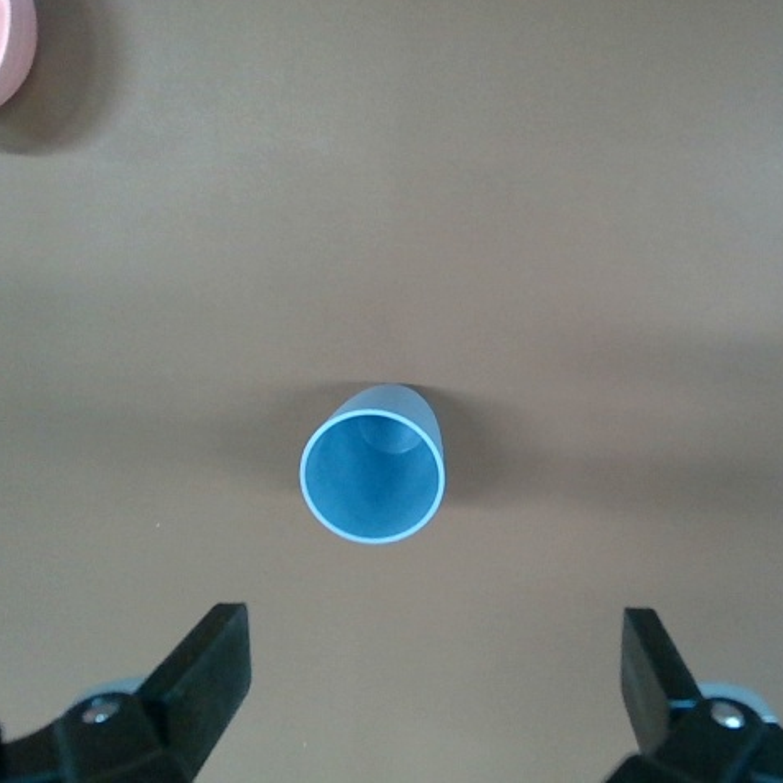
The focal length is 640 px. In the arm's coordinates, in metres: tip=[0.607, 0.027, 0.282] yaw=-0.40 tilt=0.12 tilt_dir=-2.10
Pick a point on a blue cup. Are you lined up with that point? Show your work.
Blue cup: at (371, 463)
Spot straight below the gripper: (469, 382)
Gap right in the picture ≈ -0.068 m
Gap up in the picture ≈ -0.053 m
Picture right, in the arm's axes = (cos(yaw), sin(yaw)) = (cos(-0.40), sin(-0.40)) = (0.921, -0.389)
Picture up, in the arm's axes = (-sin(yaw), cos(yaw)) = (0.389, 0.921)
Move = gap right × picture right + gap up × picture up = -0.068 × (0.921, -0.389) + (-0.053) × (0.389, 0.921) = (-0.083, -0.022) m
Target = tip + move = (0.607, 0.027) + (-0.083, -0.022) = (0.524, 0.005) m
Distance to move = √((-0.083)² + (-0.022)²) = 0.086 m
Lined up (within 0.02 m)? 0.086 ≥ 0.02, so no
